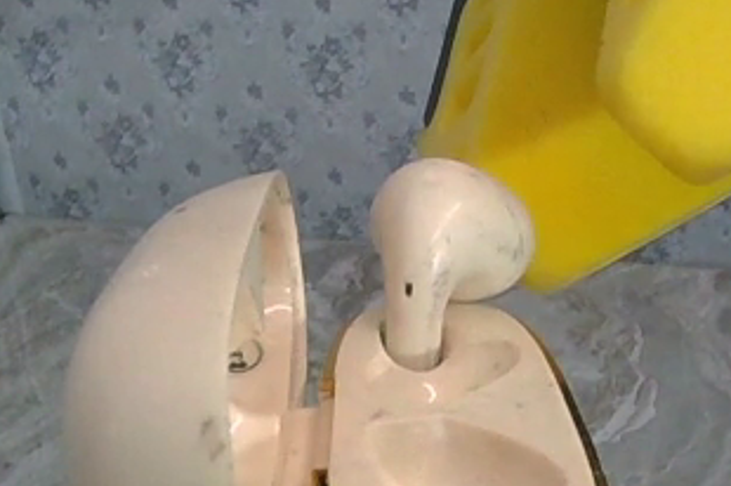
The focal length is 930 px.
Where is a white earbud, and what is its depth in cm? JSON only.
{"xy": [456, 237], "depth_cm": 7.2}
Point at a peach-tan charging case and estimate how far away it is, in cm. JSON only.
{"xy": [449, 480], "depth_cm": 7.0}
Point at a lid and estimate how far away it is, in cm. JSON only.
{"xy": [187, 366], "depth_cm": 6.2}
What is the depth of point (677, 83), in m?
0.072
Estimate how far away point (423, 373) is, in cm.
7.6
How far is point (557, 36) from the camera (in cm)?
11.5
